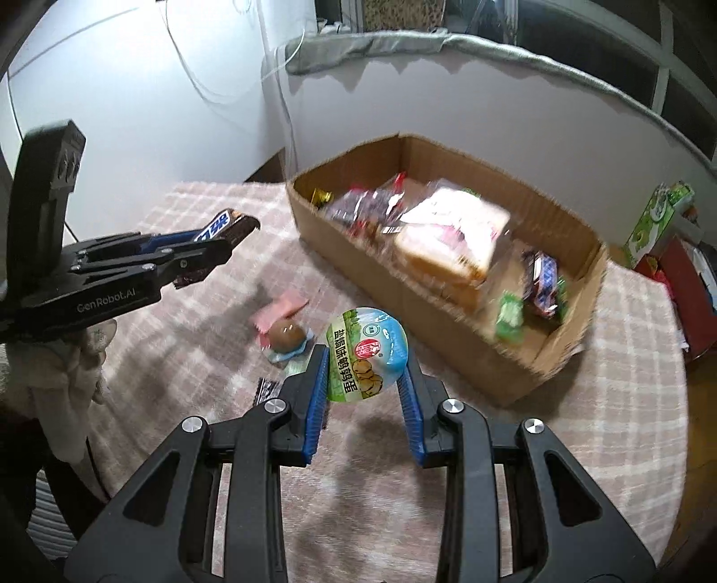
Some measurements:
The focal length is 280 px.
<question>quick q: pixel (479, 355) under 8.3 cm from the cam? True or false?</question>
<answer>False.</answer>
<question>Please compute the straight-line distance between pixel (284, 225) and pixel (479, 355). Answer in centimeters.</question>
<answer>Approximately 24.1 cm.</answer>
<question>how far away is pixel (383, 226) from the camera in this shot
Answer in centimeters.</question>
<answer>Approximately 21.2 cm.</answer>
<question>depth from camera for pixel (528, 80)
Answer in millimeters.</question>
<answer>Approximately 396 mm.</answer>
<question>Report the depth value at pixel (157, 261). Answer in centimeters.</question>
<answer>Approximately 12.1 cm.</answer>
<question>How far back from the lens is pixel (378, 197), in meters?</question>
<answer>Approximately 0.228 m.</answer>
